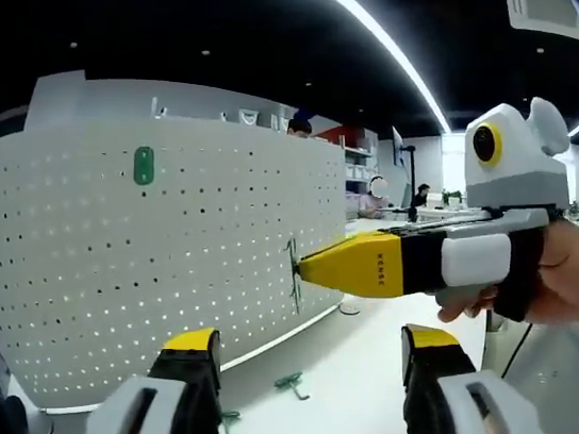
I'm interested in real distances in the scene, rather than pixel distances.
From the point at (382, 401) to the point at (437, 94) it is 4341 millimeters.
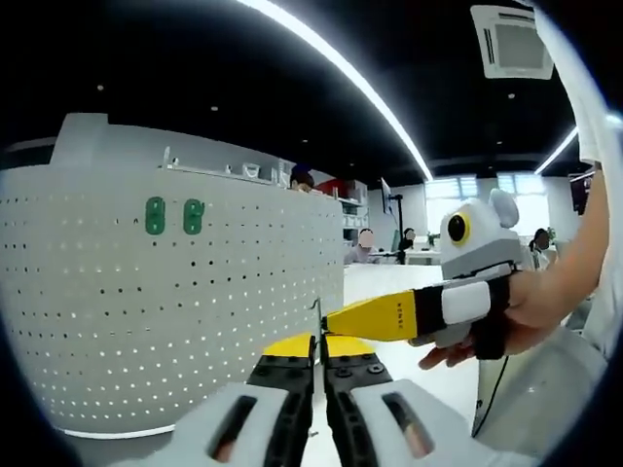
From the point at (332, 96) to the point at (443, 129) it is 2130 millimeters.
